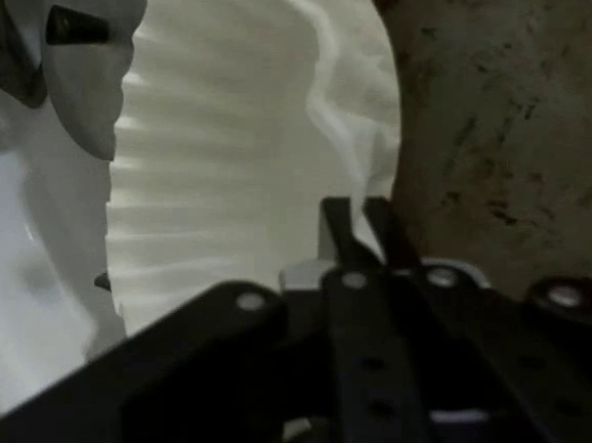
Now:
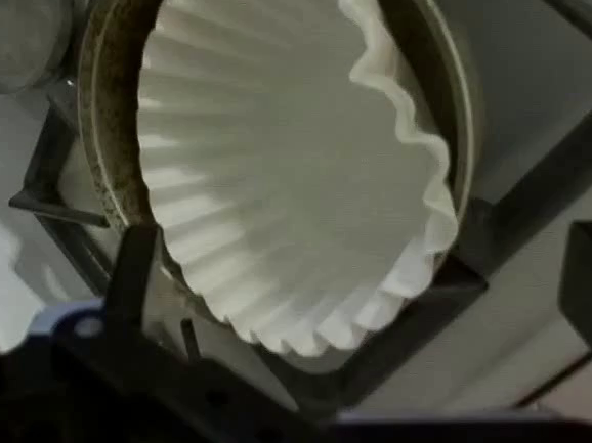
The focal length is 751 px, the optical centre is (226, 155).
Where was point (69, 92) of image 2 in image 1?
hidden
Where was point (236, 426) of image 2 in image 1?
on the gripper
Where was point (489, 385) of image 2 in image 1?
out of view
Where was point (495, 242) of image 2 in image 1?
out of view
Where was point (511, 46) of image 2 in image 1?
out of view
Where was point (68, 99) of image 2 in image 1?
hidden
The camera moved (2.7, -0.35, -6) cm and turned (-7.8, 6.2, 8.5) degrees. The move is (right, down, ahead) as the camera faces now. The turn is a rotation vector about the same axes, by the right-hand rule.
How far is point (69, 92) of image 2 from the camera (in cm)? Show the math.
Same point in image 1: hidden, so can't triangulate
Estimated depth ≈ 47.4 cm
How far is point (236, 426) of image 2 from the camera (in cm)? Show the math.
Same point in image 1: it moves with the camera, so can't triangulate
Estimated depth ≈ 8.6 cm
